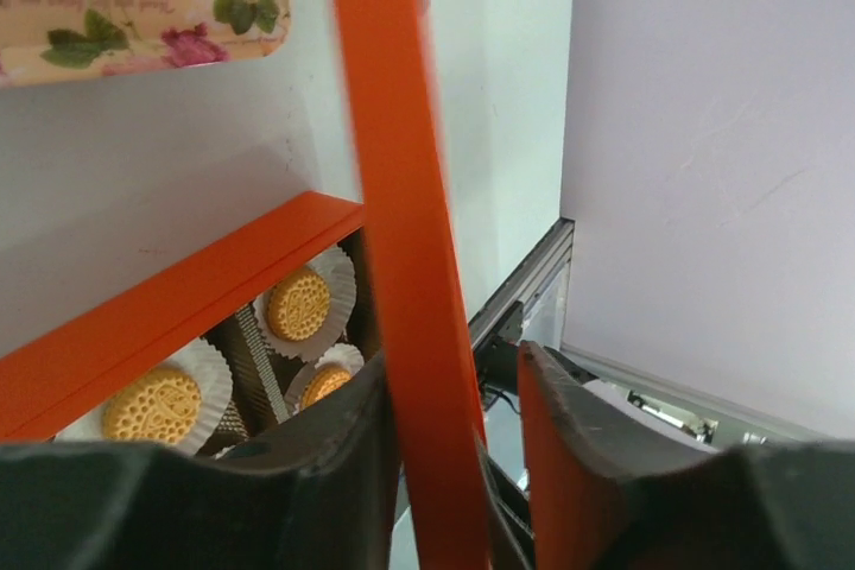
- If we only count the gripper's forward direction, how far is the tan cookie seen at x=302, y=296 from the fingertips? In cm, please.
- 13.0 centimetres
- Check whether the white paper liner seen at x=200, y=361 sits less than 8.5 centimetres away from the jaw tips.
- no
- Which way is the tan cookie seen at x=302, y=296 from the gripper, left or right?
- left
